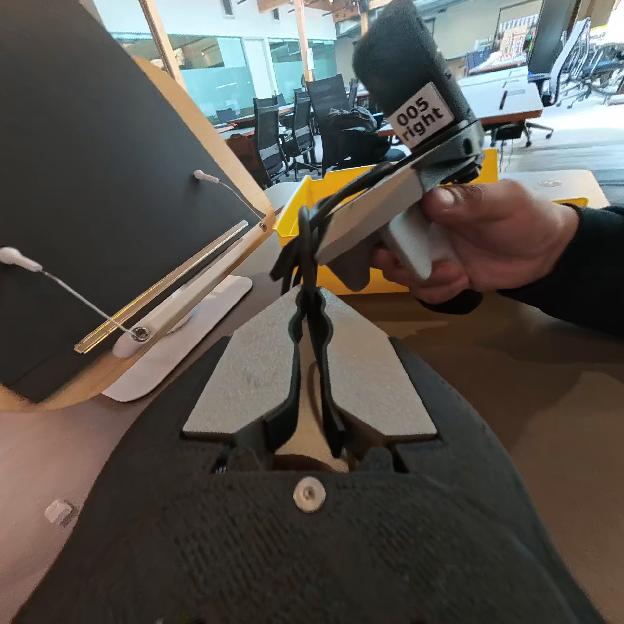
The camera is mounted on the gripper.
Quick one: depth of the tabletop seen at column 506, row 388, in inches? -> 8.3 inches
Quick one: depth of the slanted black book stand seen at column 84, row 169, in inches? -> 8.5 inches
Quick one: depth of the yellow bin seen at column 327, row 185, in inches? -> 17.1 inches
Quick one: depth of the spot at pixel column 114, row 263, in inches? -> 8.3 inches
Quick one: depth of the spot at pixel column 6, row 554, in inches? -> 7.2 inches
